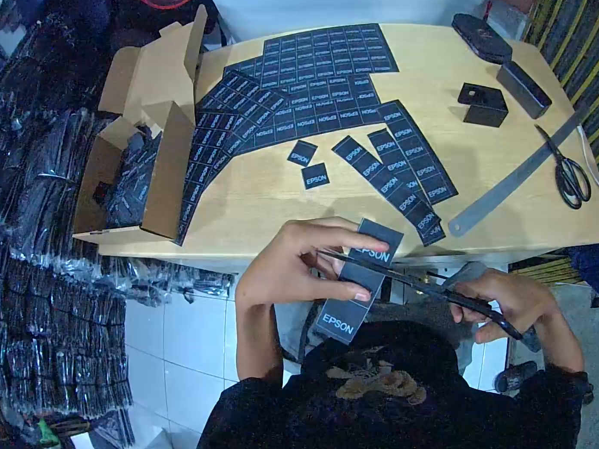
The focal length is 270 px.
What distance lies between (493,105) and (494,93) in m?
0.026

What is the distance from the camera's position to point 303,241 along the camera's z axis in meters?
0.226

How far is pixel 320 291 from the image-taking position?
0.754 ft

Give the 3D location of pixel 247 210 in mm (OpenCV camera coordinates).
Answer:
(-85, -23, 430)

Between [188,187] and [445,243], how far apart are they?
465mm

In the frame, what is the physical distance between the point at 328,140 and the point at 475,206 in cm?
27.2

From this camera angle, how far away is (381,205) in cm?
38.6

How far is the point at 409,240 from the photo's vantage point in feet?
1.182

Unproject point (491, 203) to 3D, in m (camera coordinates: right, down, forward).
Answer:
(0.307, -0.037, 0.344)

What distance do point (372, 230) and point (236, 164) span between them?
32.0 centimetres

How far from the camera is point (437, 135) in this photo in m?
0.393

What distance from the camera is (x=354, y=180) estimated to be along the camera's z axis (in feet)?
1.327

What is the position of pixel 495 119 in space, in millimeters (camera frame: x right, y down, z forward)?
(344, -190, 346)

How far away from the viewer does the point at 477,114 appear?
349 millimetres

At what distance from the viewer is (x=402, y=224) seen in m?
0.368

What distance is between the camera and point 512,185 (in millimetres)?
341

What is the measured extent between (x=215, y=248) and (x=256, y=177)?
0.463 ft
